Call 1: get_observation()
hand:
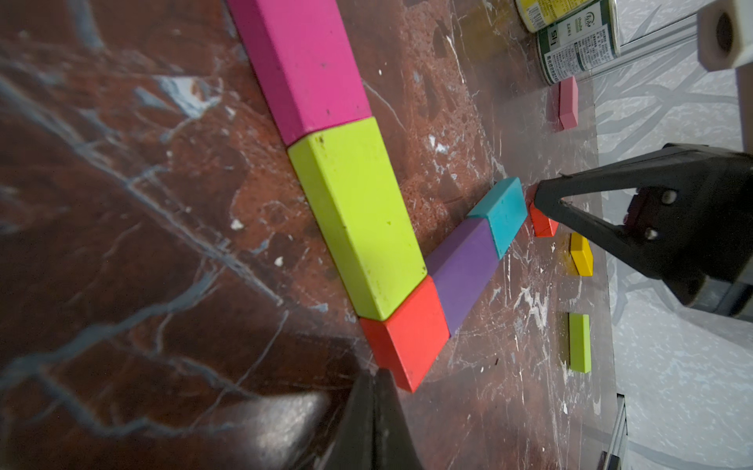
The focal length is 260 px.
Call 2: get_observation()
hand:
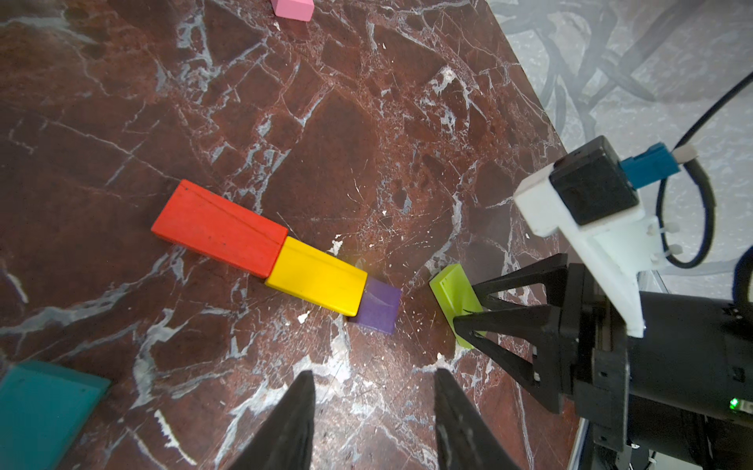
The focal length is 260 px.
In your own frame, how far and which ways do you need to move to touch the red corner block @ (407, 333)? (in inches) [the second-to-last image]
right 0.5 inches, up 0.6 inches and forward 0.3 inches
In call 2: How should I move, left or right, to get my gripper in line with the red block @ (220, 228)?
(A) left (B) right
(A)
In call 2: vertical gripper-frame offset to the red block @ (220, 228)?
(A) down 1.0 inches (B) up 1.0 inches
(B)
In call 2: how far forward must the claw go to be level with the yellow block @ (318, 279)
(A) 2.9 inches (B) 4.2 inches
(A)
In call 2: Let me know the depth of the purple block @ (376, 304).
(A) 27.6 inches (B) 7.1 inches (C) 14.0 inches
(B)
